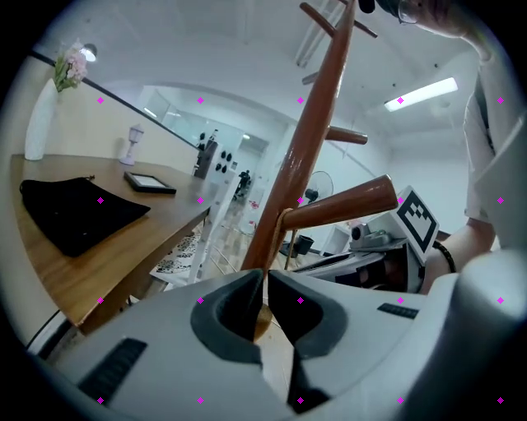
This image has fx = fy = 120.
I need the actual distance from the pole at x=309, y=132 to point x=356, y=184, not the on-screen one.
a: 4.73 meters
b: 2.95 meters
b: 2.95 meters
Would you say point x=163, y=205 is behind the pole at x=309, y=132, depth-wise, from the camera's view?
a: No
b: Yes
b: Yes
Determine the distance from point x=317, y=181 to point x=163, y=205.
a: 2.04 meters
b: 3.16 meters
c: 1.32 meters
a: 2.04 meters
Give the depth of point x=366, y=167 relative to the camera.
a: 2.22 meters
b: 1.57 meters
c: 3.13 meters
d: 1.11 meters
a: 2.22 meters
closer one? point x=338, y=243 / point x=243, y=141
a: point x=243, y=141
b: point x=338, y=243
b: point x=338, y=243
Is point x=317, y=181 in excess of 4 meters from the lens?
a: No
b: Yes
a: No
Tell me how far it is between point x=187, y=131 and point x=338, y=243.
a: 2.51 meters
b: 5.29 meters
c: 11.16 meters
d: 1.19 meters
b: 5.29 meters
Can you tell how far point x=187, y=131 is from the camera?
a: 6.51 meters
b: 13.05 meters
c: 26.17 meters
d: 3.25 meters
d: 3.25 meters
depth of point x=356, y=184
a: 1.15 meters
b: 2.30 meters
b: 2.30 meters
